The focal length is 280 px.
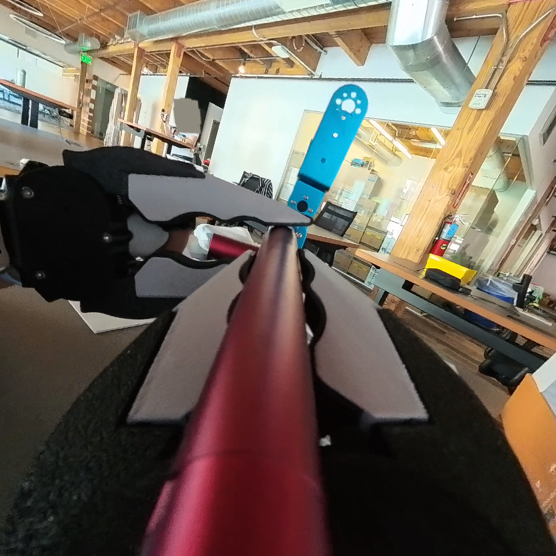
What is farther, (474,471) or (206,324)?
(206,324)

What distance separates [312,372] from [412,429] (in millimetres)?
24

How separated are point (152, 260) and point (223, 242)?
0.562 meters

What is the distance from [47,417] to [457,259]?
457.3 cm

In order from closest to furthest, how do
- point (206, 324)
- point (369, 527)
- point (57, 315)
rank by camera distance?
1. point (369, 527)
2. point (206, 324)
3. point (57, 315)

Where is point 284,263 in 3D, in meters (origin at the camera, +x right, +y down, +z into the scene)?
(0.003, -0.005, 0.106)

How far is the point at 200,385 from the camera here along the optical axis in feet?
0.228

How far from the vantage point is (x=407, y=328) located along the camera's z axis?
0.282 ft

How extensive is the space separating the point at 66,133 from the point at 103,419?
639.1cm

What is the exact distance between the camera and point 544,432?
1.100 feet

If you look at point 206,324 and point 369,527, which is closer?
point 369,527

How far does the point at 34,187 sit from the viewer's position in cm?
14.7

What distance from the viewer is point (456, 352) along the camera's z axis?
10.065 feet

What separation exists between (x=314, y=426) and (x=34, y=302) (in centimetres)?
41.8

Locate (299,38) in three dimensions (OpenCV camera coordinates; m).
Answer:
(0.377, -3.949, 4.756)

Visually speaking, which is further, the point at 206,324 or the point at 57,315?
the point at 57,315

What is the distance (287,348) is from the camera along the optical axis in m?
0.061

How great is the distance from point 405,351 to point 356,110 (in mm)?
167

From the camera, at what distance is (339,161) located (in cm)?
19.6

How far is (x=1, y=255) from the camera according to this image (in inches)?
5.62

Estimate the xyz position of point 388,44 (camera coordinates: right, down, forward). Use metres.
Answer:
(0.999, -2.088, 2.566)

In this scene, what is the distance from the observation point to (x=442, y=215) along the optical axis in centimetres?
241.5

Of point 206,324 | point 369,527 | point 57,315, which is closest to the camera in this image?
point 369,527
